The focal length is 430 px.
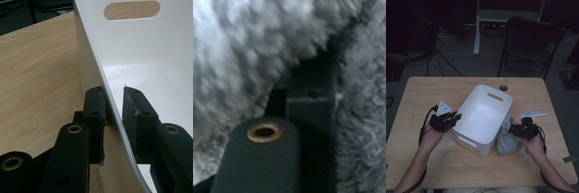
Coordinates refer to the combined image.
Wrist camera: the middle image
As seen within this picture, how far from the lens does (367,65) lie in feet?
0.284

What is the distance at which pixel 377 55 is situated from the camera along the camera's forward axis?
0.281 ft

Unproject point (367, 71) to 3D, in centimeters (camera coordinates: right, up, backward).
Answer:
(1.6, 0.5, -8.7)

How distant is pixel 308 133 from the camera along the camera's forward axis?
7.9 centimetres

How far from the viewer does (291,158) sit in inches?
2.66

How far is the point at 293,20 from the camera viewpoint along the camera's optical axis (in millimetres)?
83

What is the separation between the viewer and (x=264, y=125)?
76 millimetres

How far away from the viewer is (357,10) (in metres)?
0.084

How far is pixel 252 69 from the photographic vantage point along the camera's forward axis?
8.6 centimetres

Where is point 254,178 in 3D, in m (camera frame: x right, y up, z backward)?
(-0.005, -0.012, -0.064)

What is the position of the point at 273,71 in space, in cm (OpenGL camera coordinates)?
(-0.3, 0.5, -8.7)

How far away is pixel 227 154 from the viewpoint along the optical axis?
0.227 ft

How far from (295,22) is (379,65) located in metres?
0.019
